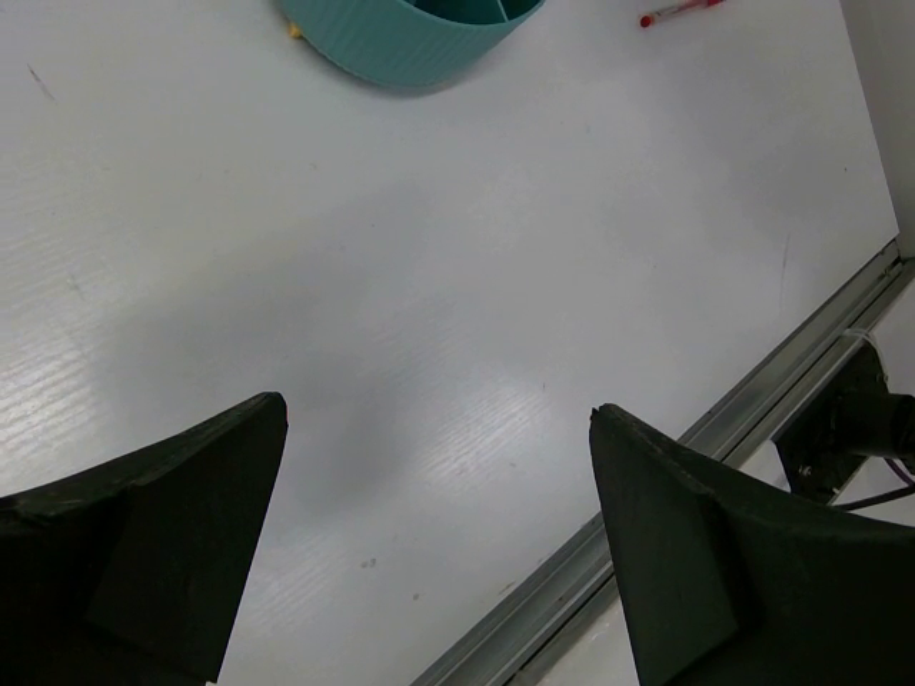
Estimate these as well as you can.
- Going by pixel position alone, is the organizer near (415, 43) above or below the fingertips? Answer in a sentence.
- The organizer near (415, 43) appears above the fingertips in the frame.
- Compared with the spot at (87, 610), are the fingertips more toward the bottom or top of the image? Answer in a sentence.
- The fingertips are closer to the top edge than the spot at (87, 610).
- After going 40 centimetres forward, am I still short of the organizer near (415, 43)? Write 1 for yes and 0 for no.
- 0
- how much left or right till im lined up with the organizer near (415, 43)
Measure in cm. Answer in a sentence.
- The side offset from the fingertips to the organizer near (415, 43) works out to 1.6 centimetres to the left.
